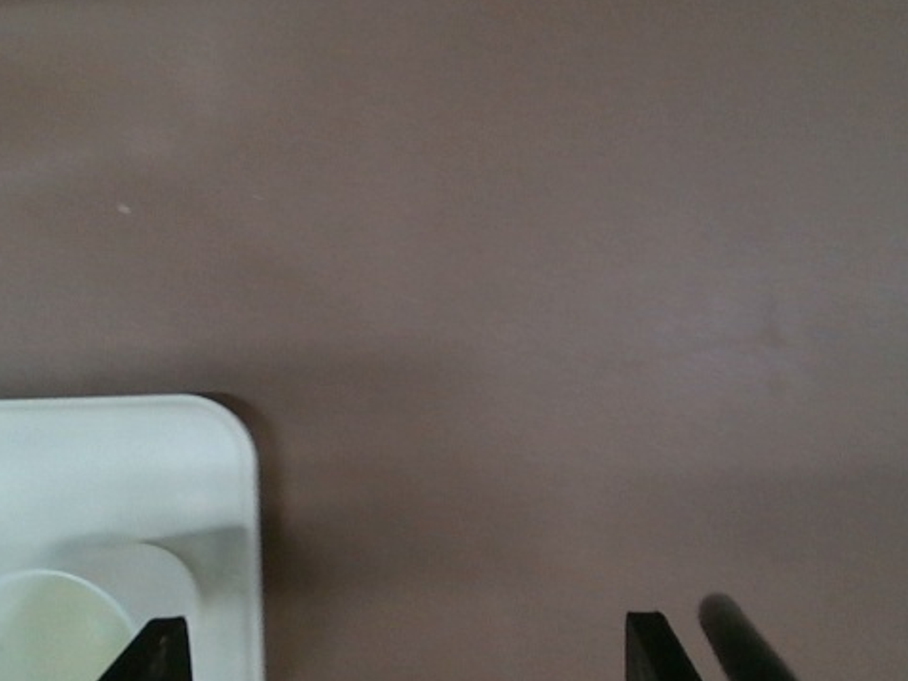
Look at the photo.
Q1. Is the tray at column 231, row 525 less than 30cm from where the fingers end?
(A) Yes (B) No
A1. A

